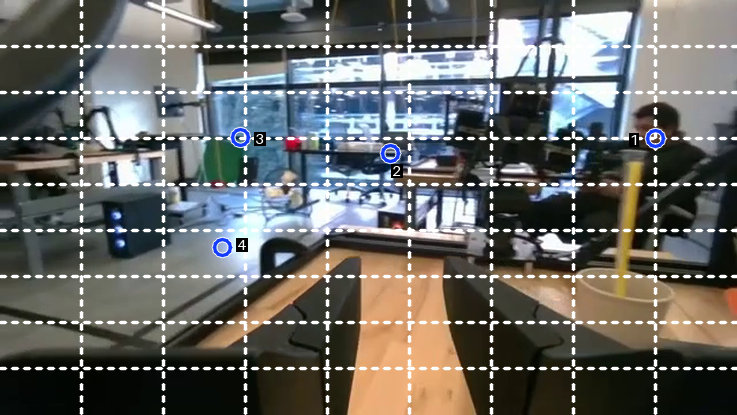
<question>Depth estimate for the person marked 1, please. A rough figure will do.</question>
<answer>2.2m</answer>
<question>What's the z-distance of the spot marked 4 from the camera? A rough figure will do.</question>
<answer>3.6m</answer>
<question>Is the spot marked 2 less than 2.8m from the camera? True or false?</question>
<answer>false</answer>
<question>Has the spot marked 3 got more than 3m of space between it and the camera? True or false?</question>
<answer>true</answer>
